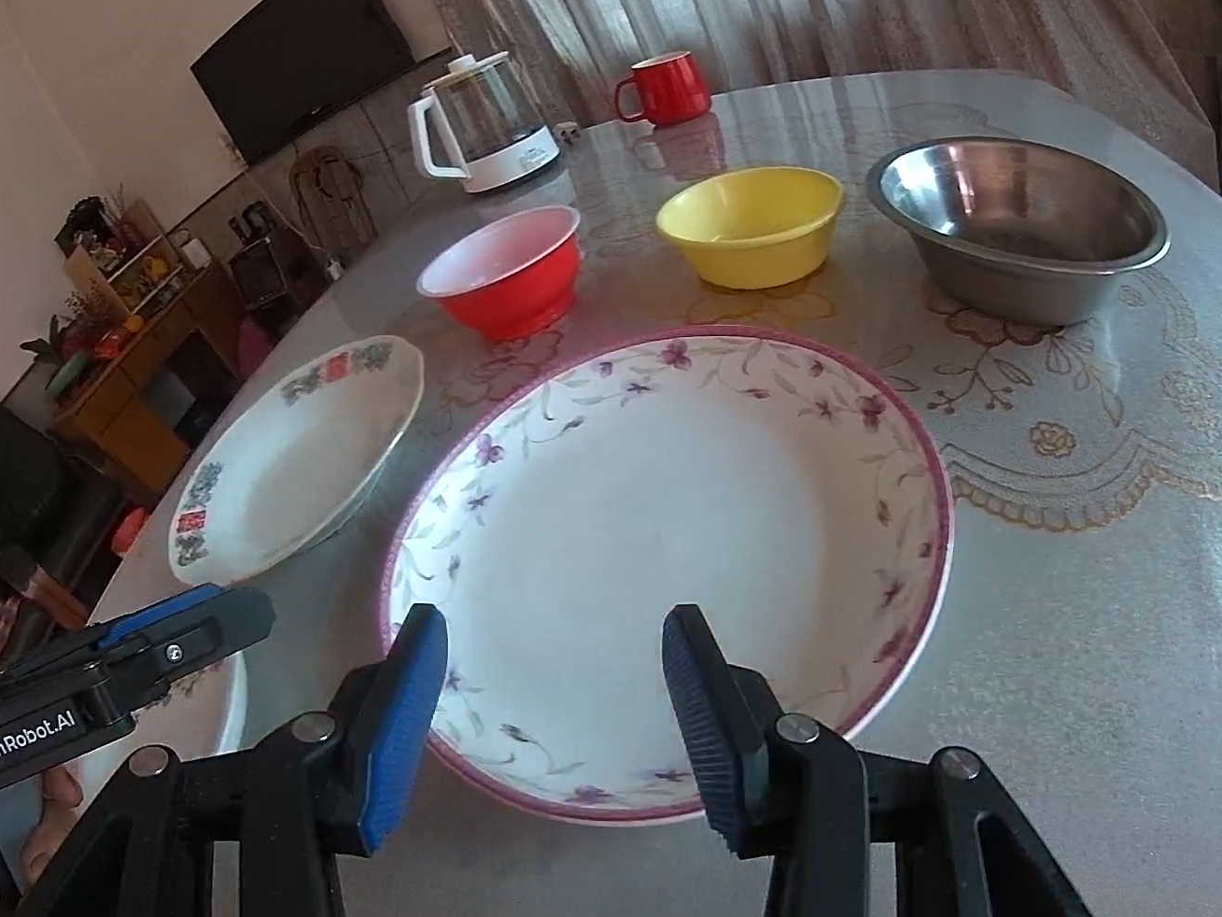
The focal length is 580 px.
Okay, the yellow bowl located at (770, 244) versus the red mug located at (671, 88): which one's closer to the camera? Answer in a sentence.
The yellow bowl is closest.

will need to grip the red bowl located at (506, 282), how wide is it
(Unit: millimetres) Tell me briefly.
Close to 87 millimetres.

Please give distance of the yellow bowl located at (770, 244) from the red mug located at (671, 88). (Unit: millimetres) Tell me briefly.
About 475 millimetres, straight-line.

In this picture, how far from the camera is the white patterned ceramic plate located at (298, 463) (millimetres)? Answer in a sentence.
Its depth is about 347 millimetres.

